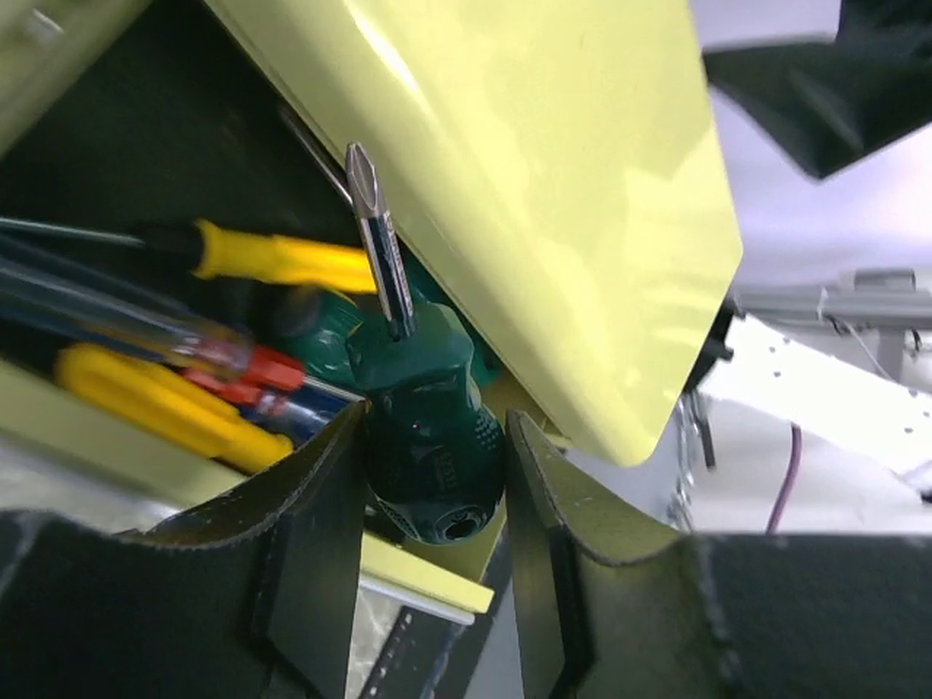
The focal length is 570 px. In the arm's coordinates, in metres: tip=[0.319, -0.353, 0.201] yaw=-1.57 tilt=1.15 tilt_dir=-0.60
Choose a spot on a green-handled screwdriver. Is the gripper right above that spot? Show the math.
Green-handled screwdriver: at (434, 447)
Where the gripper would land: (266, 397)
Gap right in the image ≈ -0.019 m (as if seen from straight overhead; perspective puts the point's pixel right of the landing spot)
Gap up in the image ≈ -0.002 m
Image right, in the arm's axes = (cos(yaw), sin(yaw)) = (cos(-1.57), sin(-1.57)) = (0.001, -1.000)
Image up, in the arm's axes = (-sin(yaw), cos(yaw)) = (1.000, 0.001)
Move = gap right × image right + gap up × image up = -0.019 × (0.001, -1.000) + (-0.002) × (1.000, 0.001) = (-0.002, 0.019) m
Target = tip + move = (0.319, -0.353) + (-0.002, 0.019) = (0.317, -0.334) m
Length of the move = √((-0.002)² + 0.019²) = 0.019 m
Lined up (within 0.02 m)? 0.019 < 0.02, so yes
